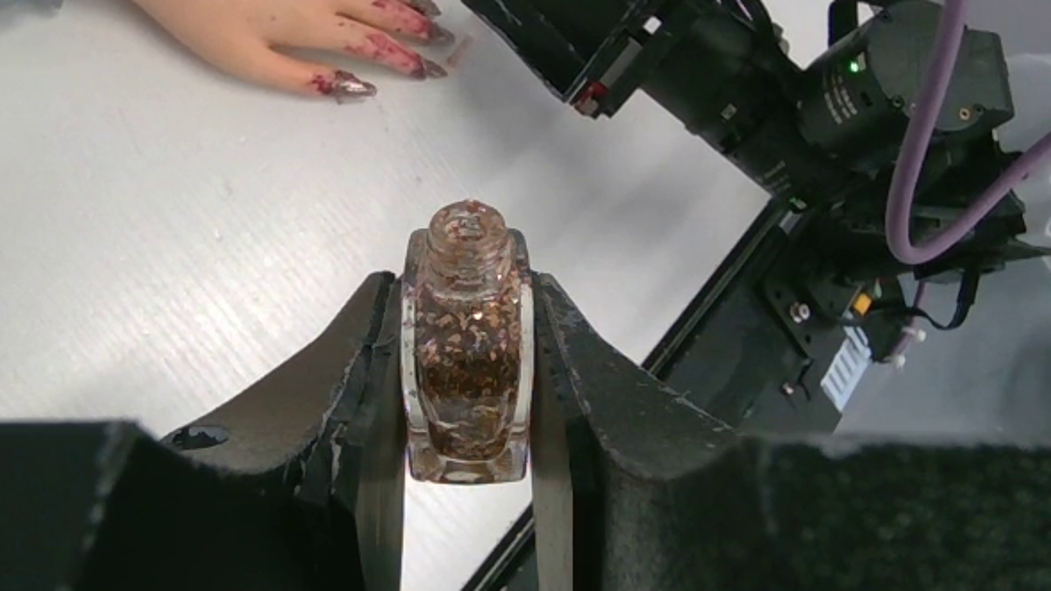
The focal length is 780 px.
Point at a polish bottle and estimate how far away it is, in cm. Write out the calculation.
Location: (466, 279)
Edges: (467, 200), (467, 482)
Apparent span = 482 − 200 = 282 px
Real span ≈ 4.7 cm
Distance = focal length × real span / apparent span = 780 × 4.7 / 282 = 13.0 cm
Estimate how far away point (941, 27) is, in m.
0.30
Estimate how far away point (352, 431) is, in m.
0.08
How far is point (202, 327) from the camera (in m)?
0.36
